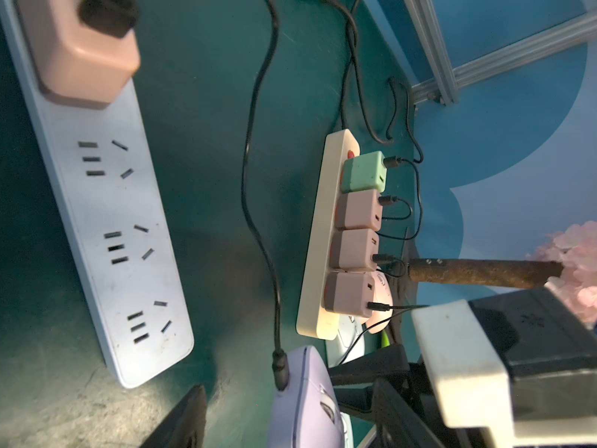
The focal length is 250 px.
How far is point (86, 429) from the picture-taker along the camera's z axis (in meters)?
0.127

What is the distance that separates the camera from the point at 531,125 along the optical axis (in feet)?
1.913

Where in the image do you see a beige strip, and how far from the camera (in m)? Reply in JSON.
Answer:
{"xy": [318, 240], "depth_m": 0.292}

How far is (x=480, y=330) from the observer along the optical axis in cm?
8.0

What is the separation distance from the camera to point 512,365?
0.068 meters

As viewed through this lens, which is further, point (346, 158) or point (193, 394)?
point (346, 158)

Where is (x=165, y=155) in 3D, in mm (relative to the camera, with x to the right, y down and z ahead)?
(-92, -43, 174)

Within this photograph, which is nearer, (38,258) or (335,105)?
(38,258)

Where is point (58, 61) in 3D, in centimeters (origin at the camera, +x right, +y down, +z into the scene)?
(-8.4, -5.3, 8.9)

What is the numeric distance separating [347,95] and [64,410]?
1.415ft

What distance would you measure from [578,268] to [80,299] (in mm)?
583

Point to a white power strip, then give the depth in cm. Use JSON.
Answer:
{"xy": [109, 233], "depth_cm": 12.2}

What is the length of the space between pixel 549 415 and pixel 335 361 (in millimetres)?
264

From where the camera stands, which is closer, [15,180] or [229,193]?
[15,180]

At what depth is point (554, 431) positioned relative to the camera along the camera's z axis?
69 millimetres

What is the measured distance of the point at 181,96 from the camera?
0.611 feet

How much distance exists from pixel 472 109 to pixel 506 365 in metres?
0.742

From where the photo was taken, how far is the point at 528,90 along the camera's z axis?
0.591 metres

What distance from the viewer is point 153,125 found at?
169 mm
